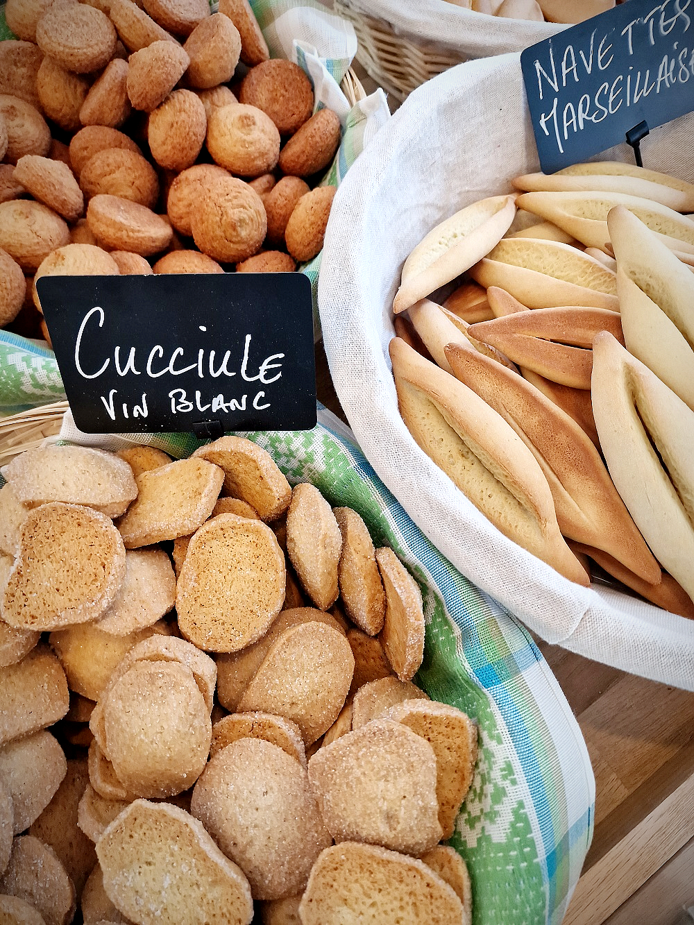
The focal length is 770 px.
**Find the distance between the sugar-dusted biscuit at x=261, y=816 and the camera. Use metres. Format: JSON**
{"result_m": 0.260}

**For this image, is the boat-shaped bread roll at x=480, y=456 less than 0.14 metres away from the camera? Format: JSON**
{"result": false}

